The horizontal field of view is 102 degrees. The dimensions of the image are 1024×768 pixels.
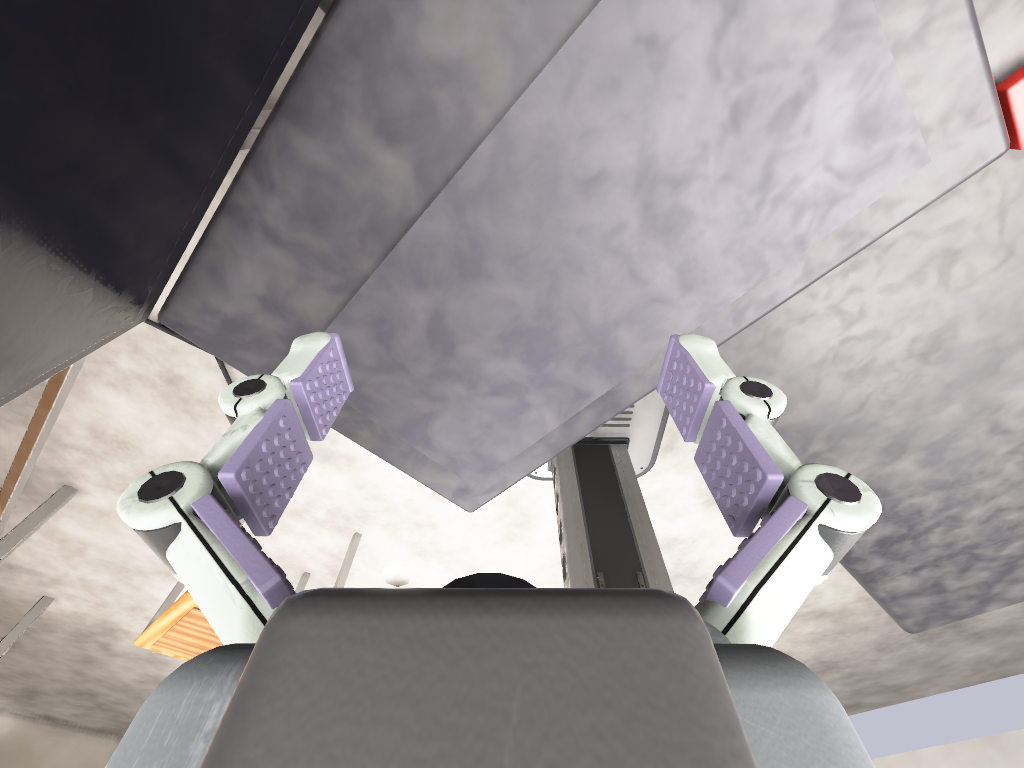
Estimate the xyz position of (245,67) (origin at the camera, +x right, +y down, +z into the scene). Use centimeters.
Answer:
(-14.5, -17.2, 22.3)

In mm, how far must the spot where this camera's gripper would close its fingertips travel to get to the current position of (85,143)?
197

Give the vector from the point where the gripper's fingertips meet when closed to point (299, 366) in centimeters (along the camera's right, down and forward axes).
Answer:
(-5.7, 0.3, -2.5)

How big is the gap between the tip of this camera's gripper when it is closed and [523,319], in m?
0.241

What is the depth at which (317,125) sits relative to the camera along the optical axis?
0.294 metres

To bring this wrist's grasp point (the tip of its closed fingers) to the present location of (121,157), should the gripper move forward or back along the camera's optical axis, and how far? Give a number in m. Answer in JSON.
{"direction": "forward", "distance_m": 0.052}

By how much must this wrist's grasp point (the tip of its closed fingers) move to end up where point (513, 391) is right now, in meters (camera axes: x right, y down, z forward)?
(0.004, 0.016, 0.281)

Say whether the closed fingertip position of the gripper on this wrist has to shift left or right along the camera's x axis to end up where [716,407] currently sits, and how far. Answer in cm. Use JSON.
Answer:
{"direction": "right", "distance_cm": 5.5}

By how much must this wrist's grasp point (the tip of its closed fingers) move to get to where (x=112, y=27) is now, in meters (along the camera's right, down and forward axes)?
(-0.137, -0.116, 0.003)

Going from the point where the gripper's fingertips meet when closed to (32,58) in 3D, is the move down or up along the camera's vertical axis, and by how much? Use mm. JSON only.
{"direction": "up", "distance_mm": 93}

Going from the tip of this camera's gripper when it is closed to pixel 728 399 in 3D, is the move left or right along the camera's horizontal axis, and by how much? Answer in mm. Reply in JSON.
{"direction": "right", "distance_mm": 58}

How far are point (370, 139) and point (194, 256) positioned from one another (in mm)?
187

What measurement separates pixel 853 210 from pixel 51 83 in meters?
0.461

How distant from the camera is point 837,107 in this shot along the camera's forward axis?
283 millimetres

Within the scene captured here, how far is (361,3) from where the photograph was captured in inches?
10.11

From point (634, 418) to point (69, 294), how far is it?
105.5cm

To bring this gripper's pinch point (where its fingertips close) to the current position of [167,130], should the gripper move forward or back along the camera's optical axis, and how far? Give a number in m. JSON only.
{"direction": "forward", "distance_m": 0.066}

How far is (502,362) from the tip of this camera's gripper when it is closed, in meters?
0.262

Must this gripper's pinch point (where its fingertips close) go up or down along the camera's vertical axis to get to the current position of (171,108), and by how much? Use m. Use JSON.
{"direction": "up", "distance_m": 0.124}

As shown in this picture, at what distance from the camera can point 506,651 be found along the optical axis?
0.026 meters
